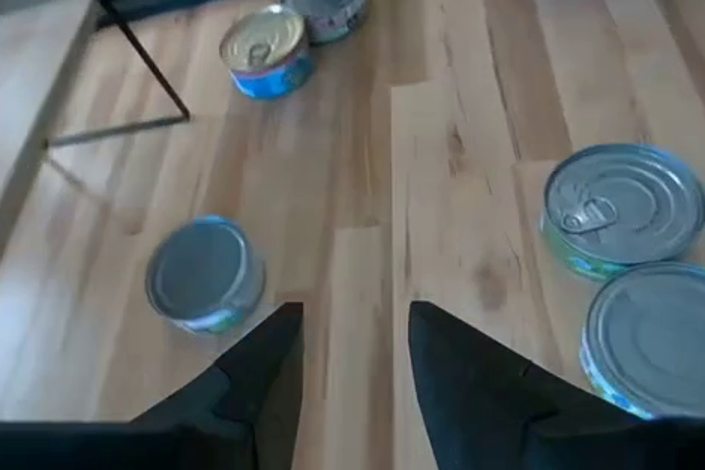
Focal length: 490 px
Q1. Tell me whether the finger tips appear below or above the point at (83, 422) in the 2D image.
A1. In the 2D image, the finger tips are above the point at (83, 422).

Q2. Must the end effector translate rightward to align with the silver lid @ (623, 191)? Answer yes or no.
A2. yes

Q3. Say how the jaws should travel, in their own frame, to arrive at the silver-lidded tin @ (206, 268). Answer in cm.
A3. It's 9.3 cm left, 8.4 cm down and 23.1 cm forward in the gripper's frame.

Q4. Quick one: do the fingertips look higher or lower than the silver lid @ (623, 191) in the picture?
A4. The fingertips are lower in the picture.

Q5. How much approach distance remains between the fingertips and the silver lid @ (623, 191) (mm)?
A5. I'd say 189 mm.

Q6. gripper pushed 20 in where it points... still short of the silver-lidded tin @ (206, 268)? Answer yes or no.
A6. no

